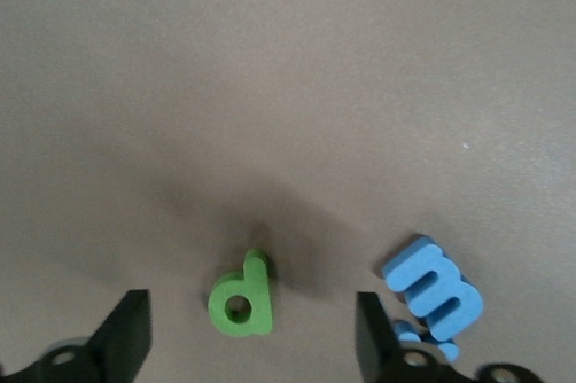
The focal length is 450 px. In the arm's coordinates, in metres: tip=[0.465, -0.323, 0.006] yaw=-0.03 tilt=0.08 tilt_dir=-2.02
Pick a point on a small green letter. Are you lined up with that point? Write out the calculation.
Small green letter: at (249, 286)
Going straight down, the gripper lands at: (253, 318)
Offset right in the image ≈ 0.000 m
Offset up in the image ≈ 0.013 m
Image right, in the arm's axes = (cos(yaw), sin(yaw)) = (cos(-0.03), sin(-0.03)) = (1.000, -0.030)
Image up, in the arm's axes = (-sin(yaw), cos(yaw)) = (0.030, 1.000)
Move = offset right · image right + offset up · image up = 0.000 · (1.000, -0.030) + 0.013 · (0.030, 1.000) = (0.000, 0.013) m
New position = tip + move = (0.465, -0.323) + (0.000, 0.013) = (0.465, -0.310) m
Length of the move = √(0.000² + 0.013²) = 0.013 m
Lined up (within 0.02 m)? 0.013 < 0.02, so yes
